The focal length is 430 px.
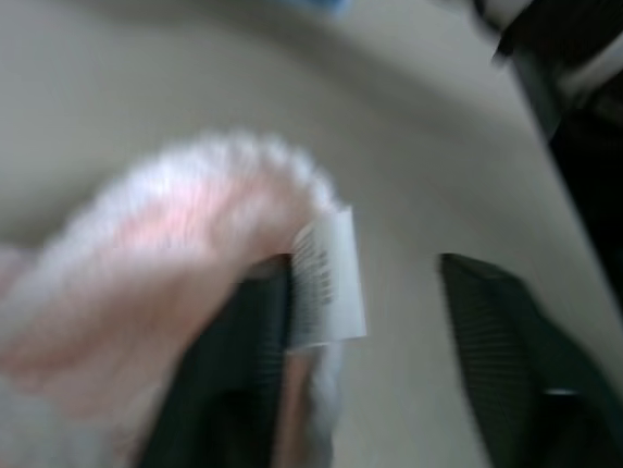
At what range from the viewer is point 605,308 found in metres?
0.259

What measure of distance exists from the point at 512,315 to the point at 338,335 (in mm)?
32

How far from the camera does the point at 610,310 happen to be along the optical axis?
0.854 ft

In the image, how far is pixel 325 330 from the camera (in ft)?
0.279

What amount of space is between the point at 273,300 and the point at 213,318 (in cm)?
1.1

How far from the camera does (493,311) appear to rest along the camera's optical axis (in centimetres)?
7.5

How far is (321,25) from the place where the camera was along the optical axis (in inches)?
13.21

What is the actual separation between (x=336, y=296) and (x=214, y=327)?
0.083ft

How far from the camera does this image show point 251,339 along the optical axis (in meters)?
0.069

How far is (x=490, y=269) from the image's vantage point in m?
0.086

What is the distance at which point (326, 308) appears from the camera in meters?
0.086

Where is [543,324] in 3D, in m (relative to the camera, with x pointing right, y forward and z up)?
(0.038, 0.069, -0.015)

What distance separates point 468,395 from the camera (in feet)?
0.273

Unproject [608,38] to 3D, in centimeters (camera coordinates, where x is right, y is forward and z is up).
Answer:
(12.6, 17.7, 8.3)

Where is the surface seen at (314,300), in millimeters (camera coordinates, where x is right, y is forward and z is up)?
(1, 89, -14)

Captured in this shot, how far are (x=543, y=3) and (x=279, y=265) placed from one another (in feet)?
0.558
